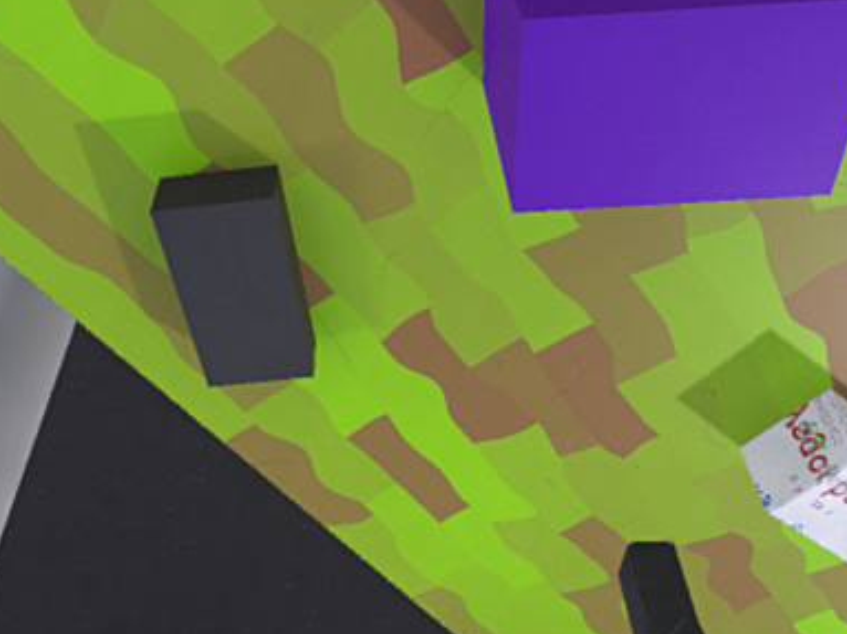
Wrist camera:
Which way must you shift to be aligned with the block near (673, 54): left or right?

right

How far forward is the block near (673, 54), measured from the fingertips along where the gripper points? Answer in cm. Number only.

8.8

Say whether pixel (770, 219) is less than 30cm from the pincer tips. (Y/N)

Y

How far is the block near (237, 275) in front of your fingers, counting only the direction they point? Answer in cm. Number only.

13.1

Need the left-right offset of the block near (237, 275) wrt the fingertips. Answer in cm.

left: 2.4

